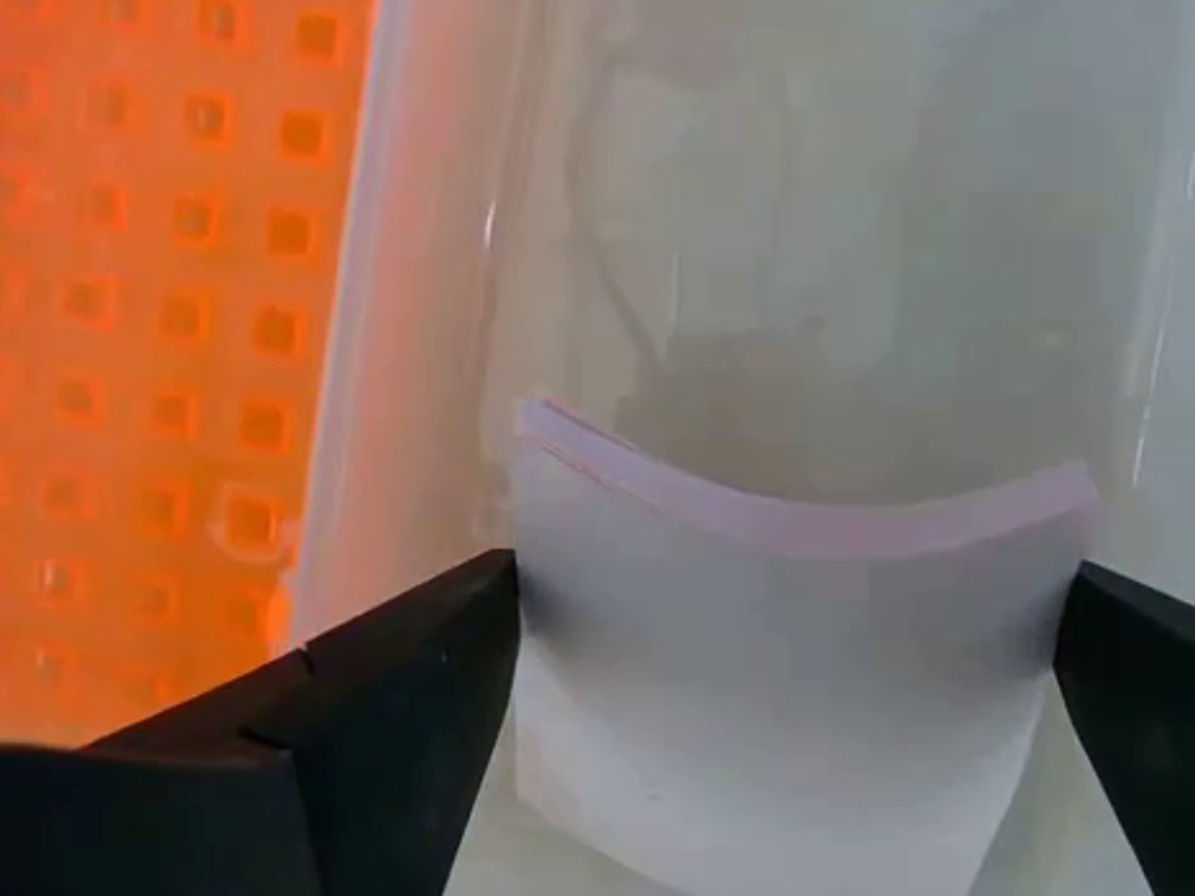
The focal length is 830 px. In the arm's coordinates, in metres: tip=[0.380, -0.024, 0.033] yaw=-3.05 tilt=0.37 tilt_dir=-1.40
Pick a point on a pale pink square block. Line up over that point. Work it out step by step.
Pale pink square block: at (782, 654)
Spot straight below the gripper: (788, 598)
Offset right in the picture ~ -0.001 m
Offset up in the picture ~ -0.005 m
Picture right, in the arm's axes = (cos(yaw), sin(yaw)) = (cos(-3.05), sin(-3.05)) = (-0.996, -0.091)
Picture up, in the arm's axes = (-sin(yaw), cos(yaw)) = (0.091, -0.996)
Move = offset right * picture right + offset up * picture up = -0.001 * (-0.996, -0.091) + (-0.005) * (0.091, -0.996) = (0.001, 0.005) m
New position = tip + move = (0.380, -0.024) + (0.001, 0.005) = (0.381, -0.019) m
Length of the move = sqrt(0.001**2 + 0.005**2) = 0.005 m
Lined up before the move (within 0.02 m)? 0.005 < 0.02, so yes
